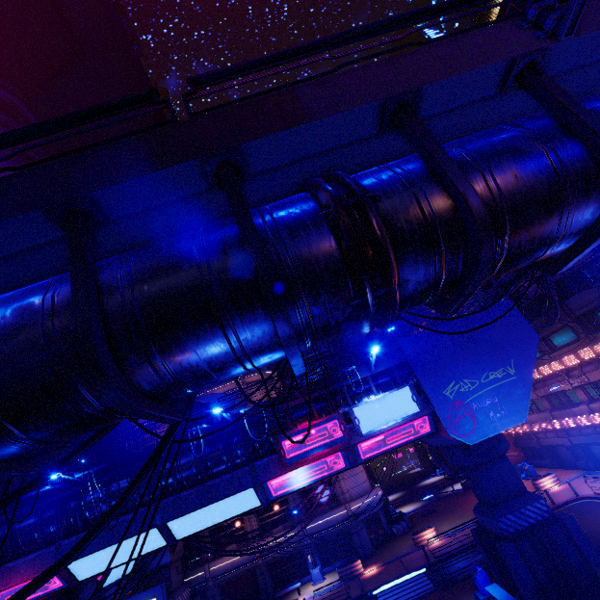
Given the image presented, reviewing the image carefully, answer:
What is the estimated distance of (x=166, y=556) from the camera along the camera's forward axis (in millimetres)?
27790

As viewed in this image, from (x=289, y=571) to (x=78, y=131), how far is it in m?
39.0

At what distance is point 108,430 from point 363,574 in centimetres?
3207

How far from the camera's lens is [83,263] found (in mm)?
2733

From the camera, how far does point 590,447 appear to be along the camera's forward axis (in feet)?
91.7

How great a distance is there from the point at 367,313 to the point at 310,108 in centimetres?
220

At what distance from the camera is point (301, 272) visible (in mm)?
2827

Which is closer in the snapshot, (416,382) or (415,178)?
(415,178)

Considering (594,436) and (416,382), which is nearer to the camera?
(416,382)

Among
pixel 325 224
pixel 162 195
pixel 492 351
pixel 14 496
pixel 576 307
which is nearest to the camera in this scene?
pixel 325 224

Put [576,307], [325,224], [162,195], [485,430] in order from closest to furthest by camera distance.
[325,224] < [162,195] < [485,430] < [576,307]

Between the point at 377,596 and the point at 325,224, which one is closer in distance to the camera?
the point at 325,224

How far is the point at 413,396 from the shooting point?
16312 millimetres

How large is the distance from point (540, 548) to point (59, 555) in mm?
23408

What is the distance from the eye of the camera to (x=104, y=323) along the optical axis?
270 centimetres

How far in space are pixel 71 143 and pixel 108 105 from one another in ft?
212

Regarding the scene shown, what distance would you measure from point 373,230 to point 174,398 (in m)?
2.67

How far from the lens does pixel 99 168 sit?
3075 mm

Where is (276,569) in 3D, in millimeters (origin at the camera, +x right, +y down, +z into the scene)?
(-2284, 26612, 30307)

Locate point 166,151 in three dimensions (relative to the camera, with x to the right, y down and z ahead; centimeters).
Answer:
(-134, -149, 310)

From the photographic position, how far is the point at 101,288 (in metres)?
2.81

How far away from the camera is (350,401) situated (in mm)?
16862

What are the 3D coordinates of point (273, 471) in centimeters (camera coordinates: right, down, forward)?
(-138, 874, 1569)
